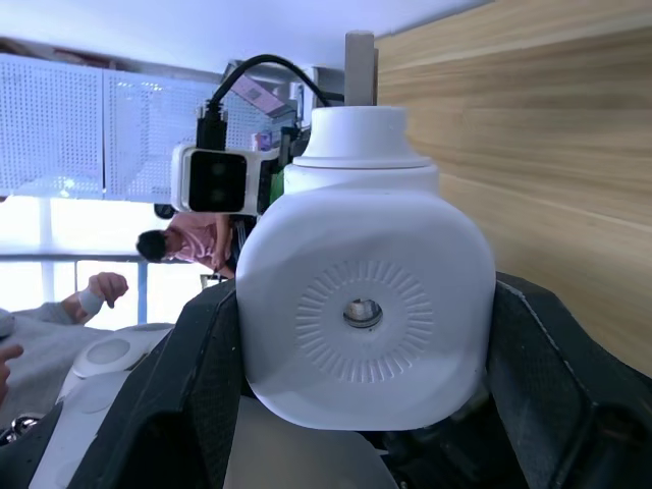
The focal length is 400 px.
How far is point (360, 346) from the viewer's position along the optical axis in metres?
0.088

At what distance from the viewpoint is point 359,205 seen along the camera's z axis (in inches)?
3.14

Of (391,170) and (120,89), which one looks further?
(120,89)

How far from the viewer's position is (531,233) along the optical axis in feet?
1.208

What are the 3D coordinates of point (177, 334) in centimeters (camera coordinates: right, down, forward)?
(-2.7, 1.6, 7.1)

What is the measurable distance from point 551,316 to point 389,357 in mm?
34

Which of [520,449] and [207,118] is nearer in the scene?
[520,449]

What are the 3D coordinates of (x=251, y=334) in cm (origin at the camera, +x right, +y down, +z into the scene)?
(-1.6, 2.0, 8.7)

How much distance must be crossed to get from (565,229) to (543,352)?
0.320 meters

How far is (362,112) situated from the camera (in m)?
0.083

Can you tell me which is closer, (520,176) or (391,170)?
(391,170)

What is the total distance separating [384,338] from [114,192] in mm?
1544

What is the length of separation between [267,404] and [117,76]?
59.00 inches

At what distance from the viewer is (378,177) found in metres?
0.082

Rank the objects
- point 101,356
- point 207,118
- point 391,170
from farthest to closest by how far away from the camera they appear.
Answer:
point 101,356 > point 207,118 > point 391,170

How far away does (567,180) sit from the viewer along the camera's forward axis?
33.7cm

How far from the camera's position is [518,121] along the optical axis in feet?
1.268

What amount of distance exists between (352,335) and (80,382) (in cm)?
31.2

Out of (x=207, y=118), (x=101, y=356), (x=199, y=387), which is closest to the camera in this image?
(x=199, y=387)

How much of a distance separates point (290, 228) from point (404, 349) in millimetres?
37

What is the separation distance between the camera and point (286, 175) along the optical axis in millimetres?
92

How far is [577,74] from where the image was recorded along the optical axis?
33.2 cm

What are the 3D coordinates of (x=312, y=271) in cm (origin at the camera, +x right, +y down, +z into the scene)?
(-0.3, 0.6, 8.2)
